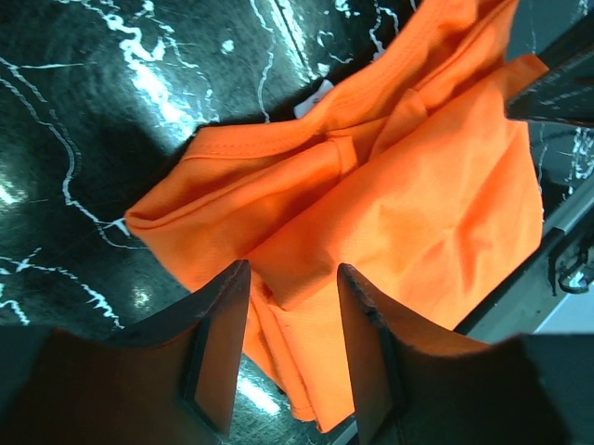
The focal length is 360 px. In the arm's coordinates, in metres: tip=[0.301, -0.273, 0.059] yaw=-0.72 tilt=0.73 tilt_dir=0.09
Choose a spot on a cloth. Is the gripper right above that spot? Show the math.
Cloth: at (403, 180)
Spot straight below the gripper: (285, 266)
Error right in the image ~ 0.064 m
Error up in the image ~ 0.031 m
Image right, in the arm's axes = (cos(yaw), sin(yaw)) = (cos(-0.72), sin(-0.72)) = (0.752, -0.659)
Image up, in the arm's axes = (-sin(yaw), cos(yaw)) = (0.659, 0.752)
Move = error right * image right + error up * image up = 0.064 * (0.752, -0.659) + 0.031 * (0.659, 0.752) = (0.069, -0.019) m
Target = tip + move = (0.301, -0.273) + (0.069, -0.019) = (0.370, -0.292) m
Length of the move = sqrt(0.069**2 + (-0.019)**2) = 0.072 m
Lined up (within 0.02 m)? 0.072 >= 0.02, so no
